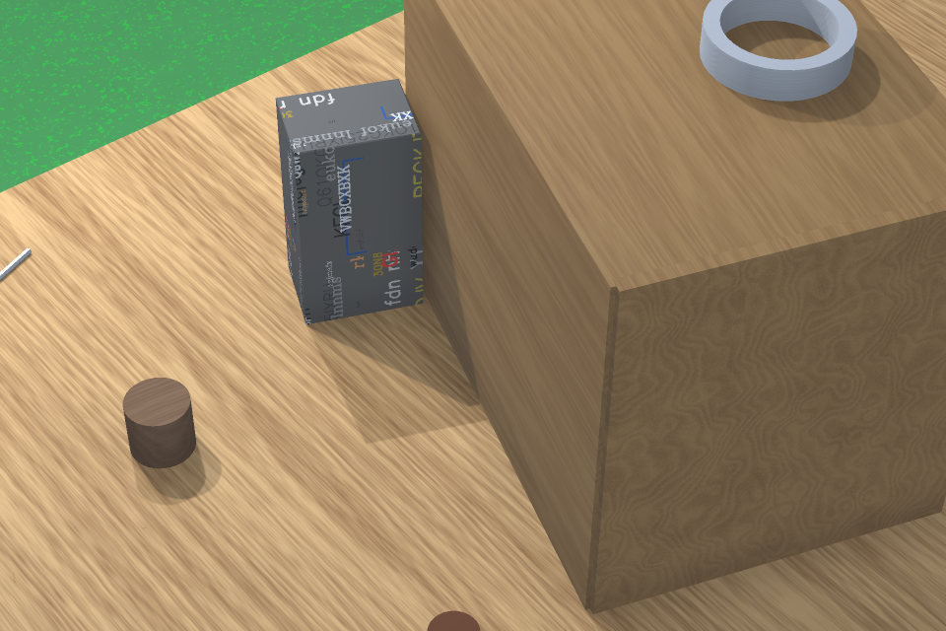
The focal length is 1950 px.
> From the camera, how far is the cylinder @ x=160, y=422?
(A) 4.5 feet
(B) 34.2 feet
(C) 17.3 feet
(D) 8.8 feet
A
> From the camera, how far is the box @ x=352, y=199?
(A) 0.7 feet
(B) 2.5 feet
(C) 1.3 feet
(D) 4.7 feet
D
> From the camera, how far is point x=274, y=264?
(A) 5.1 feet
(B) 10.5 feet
A
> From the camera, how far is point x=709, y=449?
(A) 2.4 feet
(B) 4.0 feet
B
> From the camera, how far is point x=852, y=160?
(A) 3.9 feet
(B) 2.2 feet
A
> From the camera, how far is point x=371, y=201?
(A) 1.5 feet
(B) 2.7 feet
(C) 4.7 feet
C
